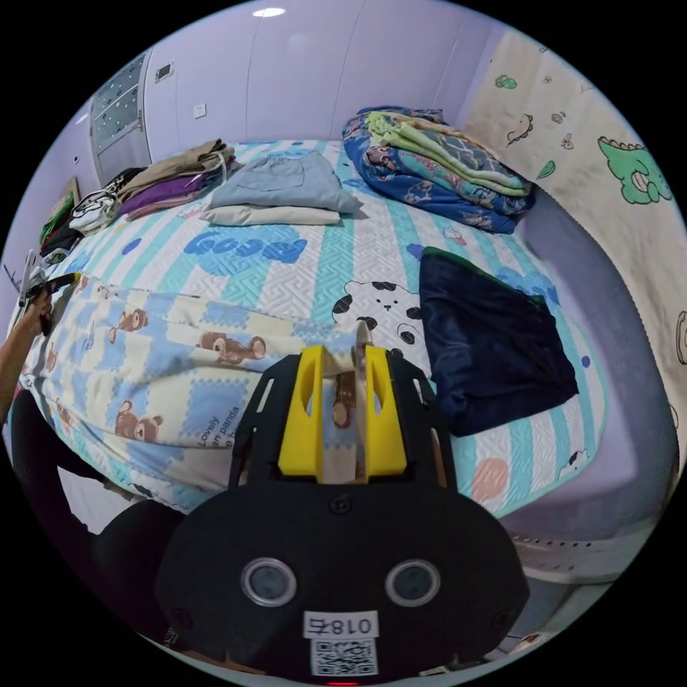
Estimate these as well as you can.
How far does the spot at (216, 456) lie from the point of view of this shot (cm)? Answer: That's 16.8 centimeters.
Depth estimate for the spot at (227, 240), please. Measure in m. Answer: Approximately 0.339 meters.
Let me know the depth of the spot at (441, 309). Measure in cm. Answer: Approximately 30.3 centimeters.
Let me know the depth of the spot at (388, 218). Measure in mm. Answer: Roughly 452 millimeters.
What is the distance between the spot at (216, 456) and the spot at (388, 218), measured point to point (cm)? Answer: 58.6 centimeters
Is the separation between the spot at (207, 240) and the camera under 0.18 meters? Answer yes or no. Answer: no
